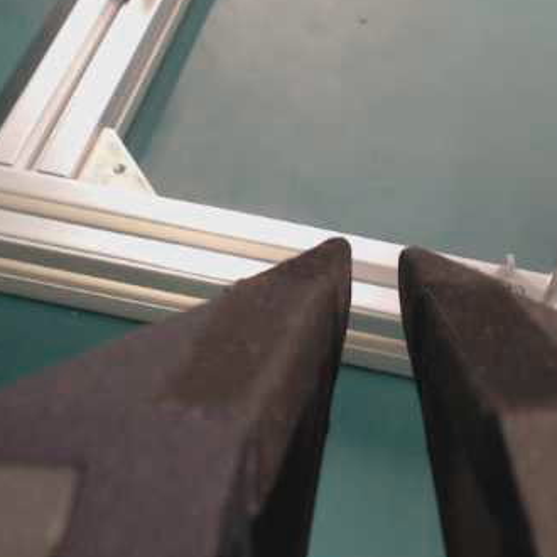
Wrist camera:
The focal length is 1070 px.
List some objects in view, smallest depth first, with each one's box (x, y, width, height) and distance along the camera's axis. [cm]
metal bracket: [495, 253, 37, 44], 35.1 cm
metal bracket: [78, 128, 79, 68], 37.2 cm

